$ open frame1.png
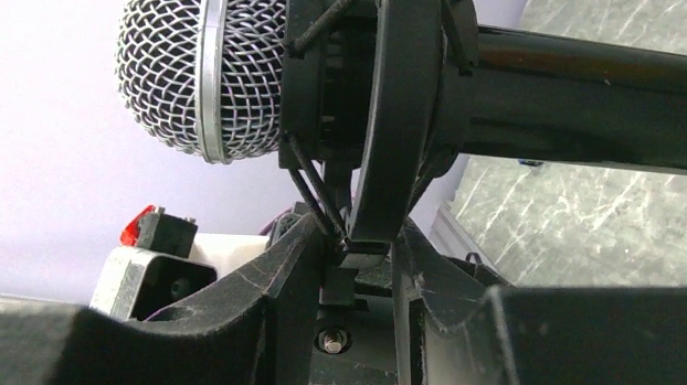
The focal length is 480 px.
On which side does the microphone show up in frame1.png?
left
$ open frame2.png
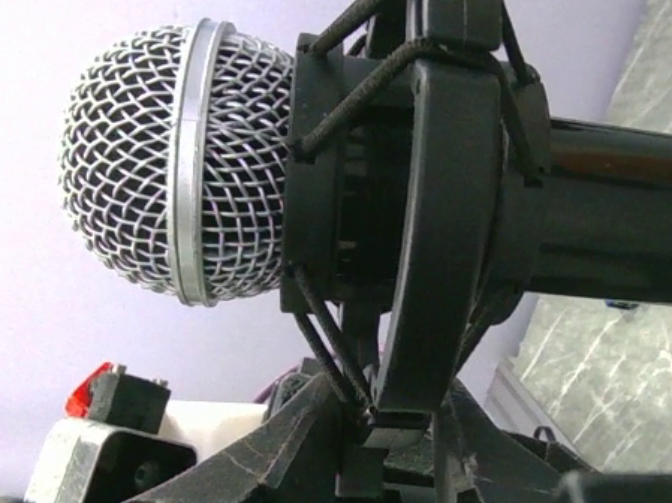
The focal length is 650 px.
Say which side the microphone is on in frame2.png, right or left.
left
